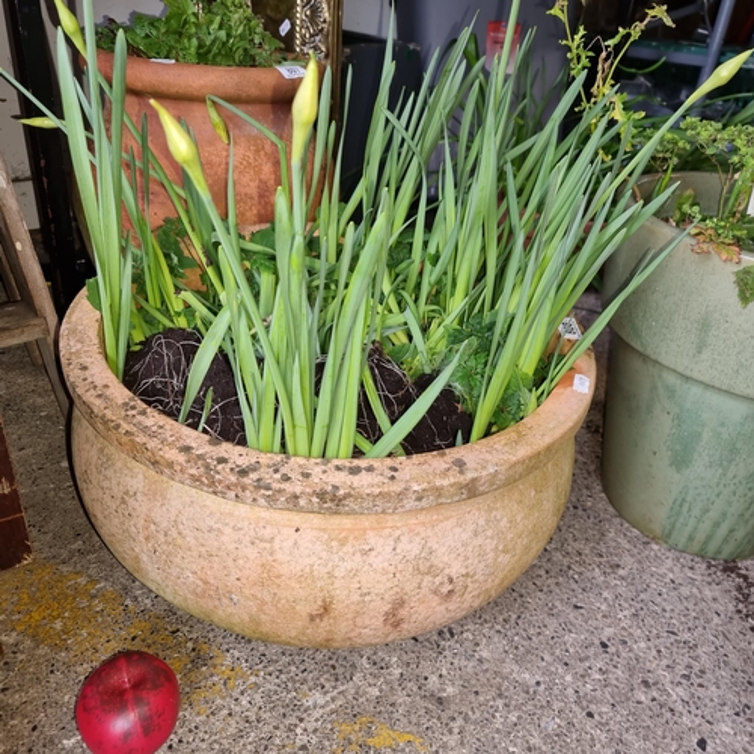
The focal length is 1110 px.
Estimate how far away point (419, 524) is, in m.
0.94
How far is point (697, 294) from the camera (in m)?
1.11
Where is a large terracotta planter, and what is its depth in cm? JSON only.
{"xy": [314, 516], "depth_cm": 92.4}
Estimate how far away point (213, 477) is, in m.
0.90
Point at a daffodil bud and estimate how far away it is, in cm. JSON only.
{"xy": [305, 107], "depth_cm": 67.6}
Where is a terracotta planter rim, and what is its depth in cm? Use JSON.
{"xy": [296, 471], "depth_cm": 90.5}
